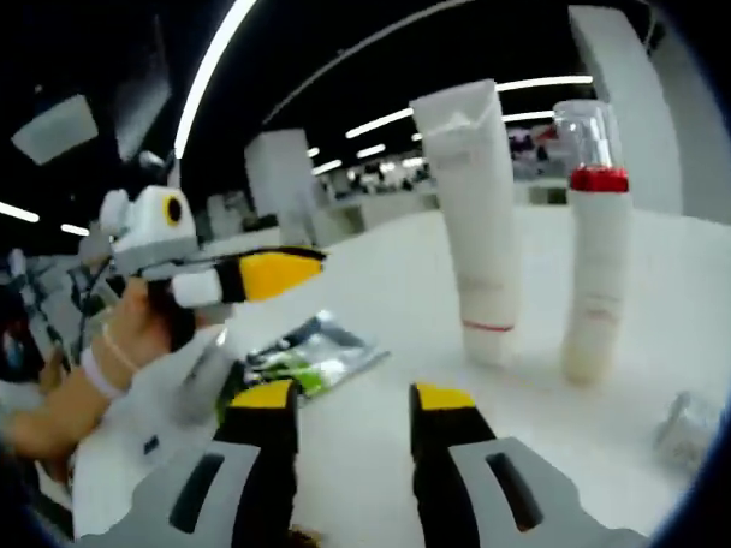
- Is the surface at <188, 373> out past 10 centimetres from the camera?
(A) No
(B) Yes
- B
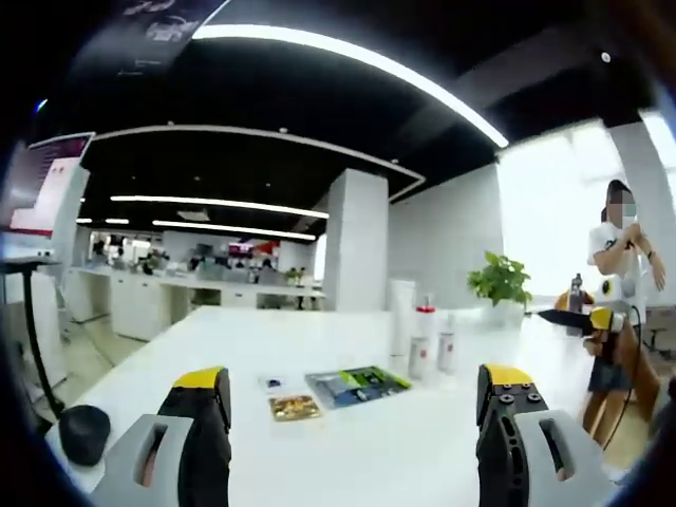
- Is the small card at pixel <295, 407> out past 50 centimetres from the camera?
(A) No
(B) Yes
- A
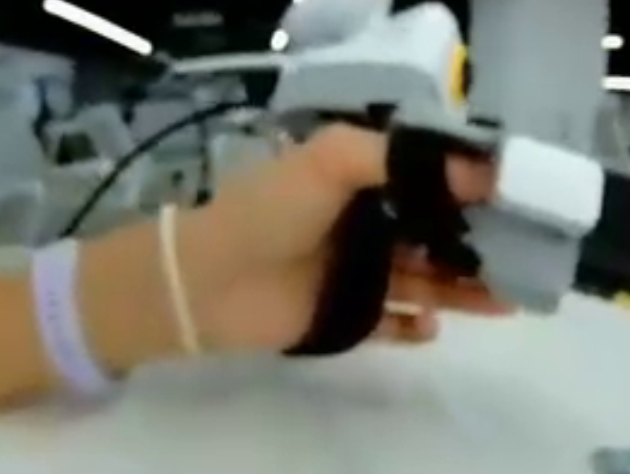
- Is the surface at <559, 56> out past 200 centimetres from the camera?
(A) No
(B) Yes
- B
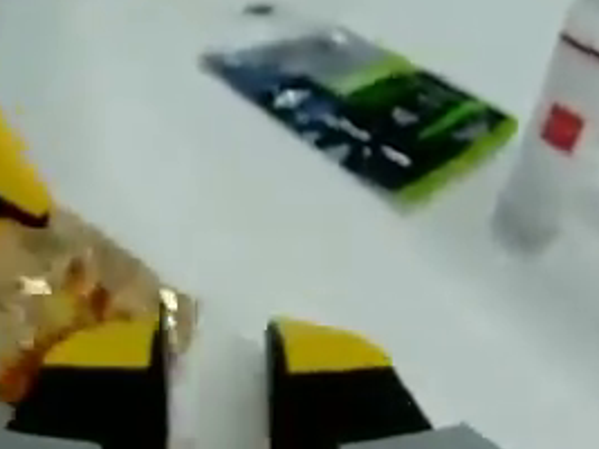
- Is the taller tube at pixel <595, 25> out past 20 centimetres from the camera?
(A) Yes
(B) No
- B
